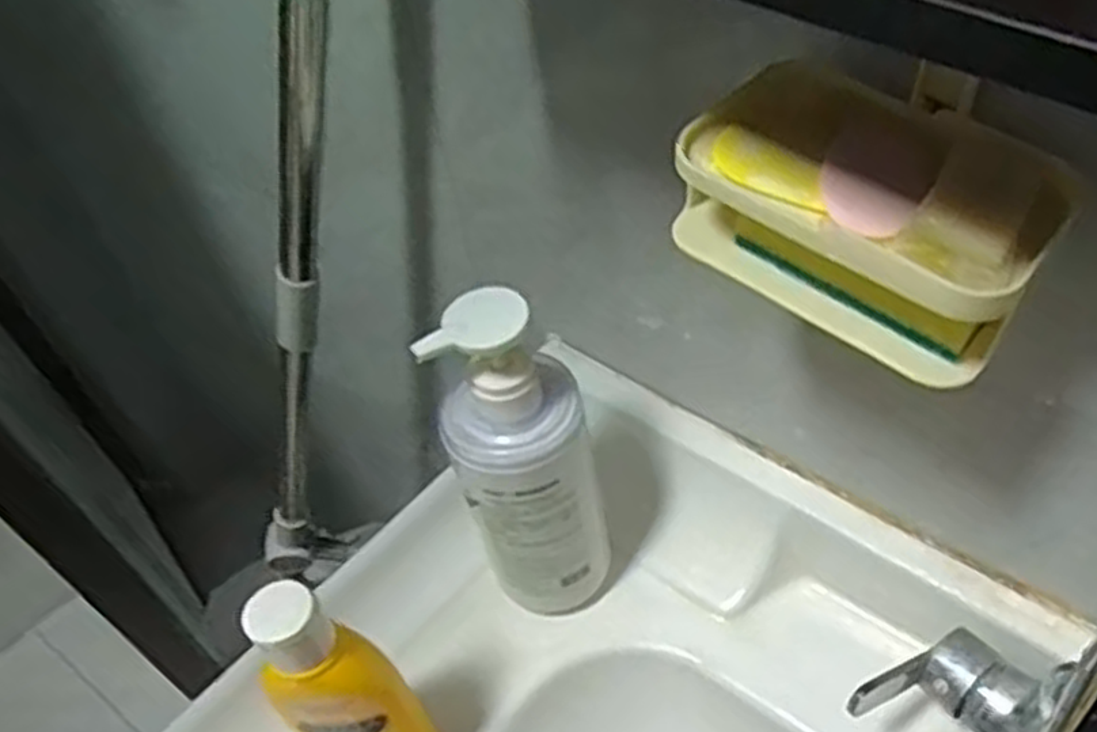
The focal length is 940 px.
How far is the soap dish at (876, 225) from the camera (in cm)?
35.9
